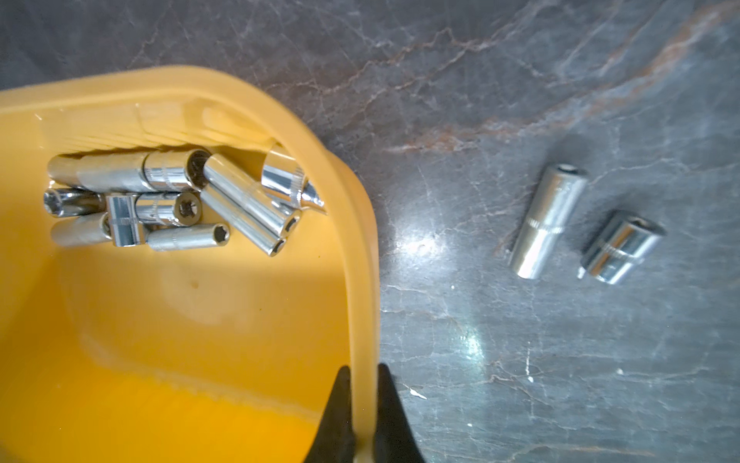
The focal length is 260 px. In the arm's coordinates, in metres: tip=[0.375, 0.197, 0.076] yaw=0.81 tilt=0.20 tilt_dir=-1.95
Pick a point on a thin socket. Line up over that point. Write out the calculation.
Thin socket: pixel (564, 182)
Going straight down, the gripper lands at: (386, 261)
Offset right in the image: about 0.067 m
Offset up in the image: about 0.057 m
Image right, in the arm's axes = (cos(yaw), sin(yaw)) = (cos(0.81), sin(0.81)) = (0.689, 0.724)
Image up, in the arm's axes = (-sin(yaw), cos(yaw)) = (-0.724, 0.689)
Move = offset right * image right + offset up * image up = 0.067 * (0.689, 0.724) + 0.057 * (-0.724, 0.689) = (0.005, 0.088) m
Goal = tip + move = (0.375, 0.197) + (0.005, 0.088) = (0.380, 0.285) m
Distance to move = sqrt(0.005^2 + 0.088^2) = 0.088 m
Lined up to begin with (within 0.02 m)? 0.088 >= 0.02, so no
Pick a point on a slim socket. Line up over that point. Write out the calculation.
Slim socket: pixel (227, 177)
Going straight down, the gripper lands at: (386, 261)
Offset right in the image: about -0.075 m
Offset up in the image: about 0.050 m
Image right, in the arm's axes = (cos(yaw), sin(yaw)) = (cos(0.81), sin(0.81)) = (0.689, 0.724)
Image up, in the arm's axes = (-sin(yaw), cos(yaw)) = (-0.724, 0.689)
Move = offset right * image right + offset up * image up = -0.075 * (0.689, 0.724) + 0.050 * (-0.724, 0.689) = (-0.088, -0.020) m
Goal = tip + move = (0.375, 0.197) + (-0.088, -0.020) = (0.287, 0.177) m
Distance to move = sqrt((-0.088)^2 + (-0.020)^2) = 0.090 m
Lined up to begin with (within 0.02 m)? 0.090 >= 0.02, so no
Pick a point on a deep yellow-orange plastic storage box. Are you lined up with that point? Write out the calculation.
Deep yellow-orange plastic storage box: pixel (178, 355)
Going straight down, the gripper lands at: (386, 261)
Offset right in the image: about -0.132 m
Offset up in the image: about -0.065 m
Image right, in the arm's axes = (cos(yaw), sin(yaw)) = (cos(0.81), sin(0.81)) = (0.689, 0.724)
Image up, in the arm's axes = (-sin(yaw), cos(yaw)) = (-0.724, 0.689)
Move = offset right * image right + offset up * image up = -0.132 * (0.689, 0.724) + (-0.065) * (-0.724, 0.689) = (-0.044, -0.140) m
Goal = tip + move = (0.375, 0.197) + (-0.044, -0.140) = (0.331, 0.057) m
Distance to move = sqrt((-0.044)^2 + (-0.140)^2) = 0.147 m
Lined up (within 0.02 m)? 0.147 >= 0.02, so no
